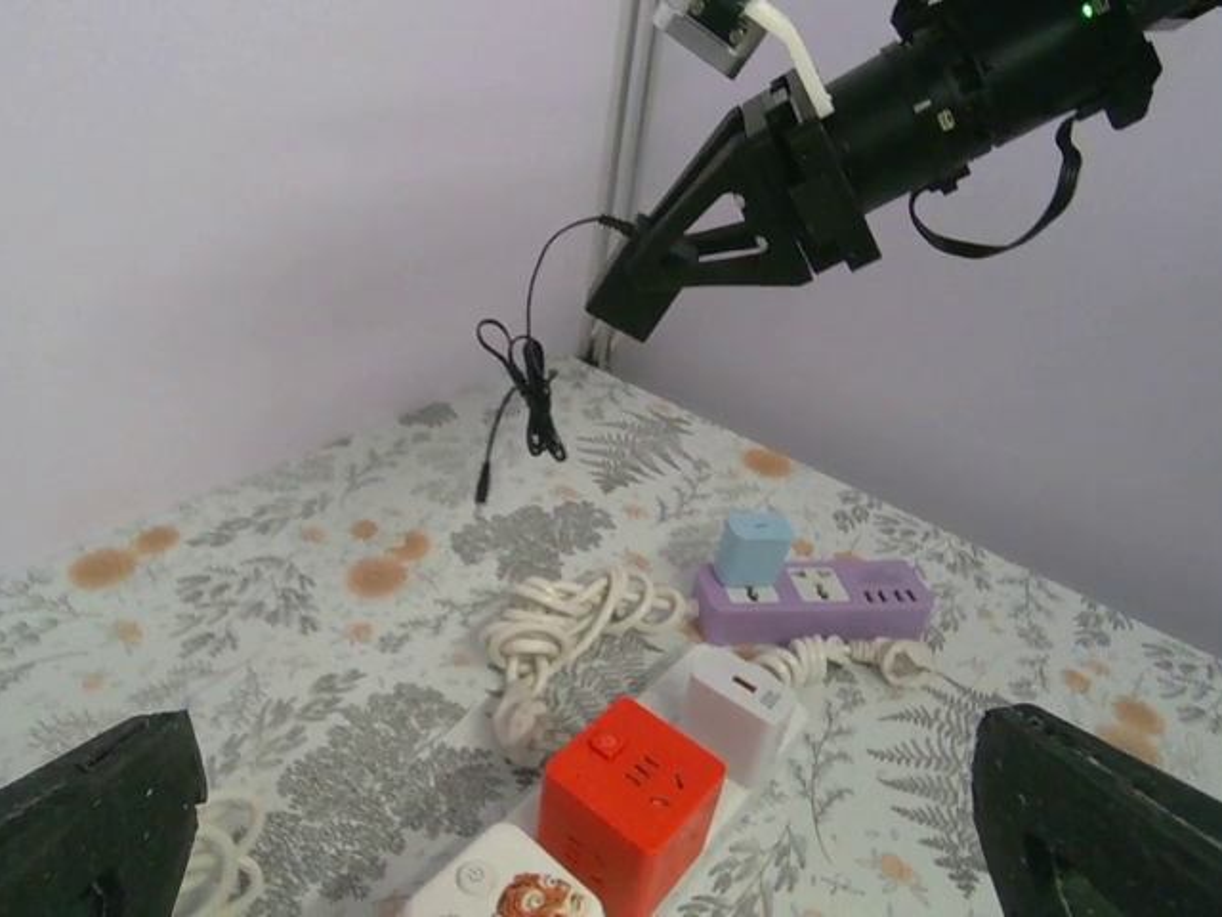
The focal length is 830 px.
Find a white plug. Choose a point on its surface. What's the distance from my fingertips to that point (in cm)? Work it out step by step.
Where the fingertips would meet: pixel (580, 755), depth ≈ 9.5 cm
White plug: pixel (737, 698), depth ≈ 40.2 cm
Ahead = object depth - fingertip depth = 40.2 - 9.5 = 30.7 cm
Right of the fingertips ≈ 8.2 cm
Down from the fingertips ≈ 8.3 cm
Straight-line distance = √(ahead² + right² + down²) = √(30.7² + 8.2² + 8.3²) = 32.8 cm
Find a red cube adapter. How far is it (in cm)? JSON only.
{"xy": [631, 778], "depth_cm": 34.9}
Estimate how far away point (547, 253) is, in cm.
80.7
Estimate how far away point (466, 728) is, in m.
0.468
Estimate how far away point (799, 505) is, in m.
0.693
